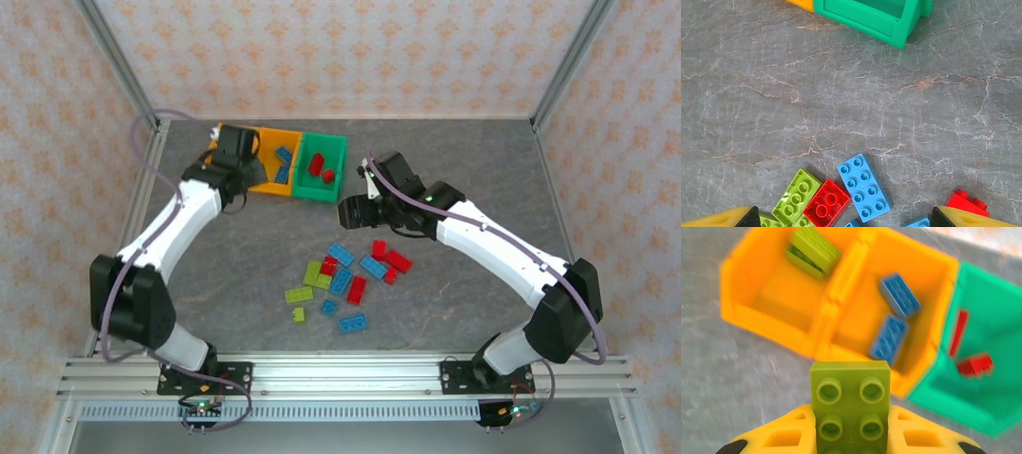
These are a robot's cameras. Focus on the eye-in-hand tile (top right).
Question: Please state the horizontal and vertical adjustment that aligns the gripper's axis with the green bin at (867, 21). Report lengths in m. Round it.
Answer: right 0.03 / up 0.05

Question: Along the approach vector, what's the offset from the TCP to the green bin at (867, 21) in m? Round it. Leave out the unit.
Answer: 0.22

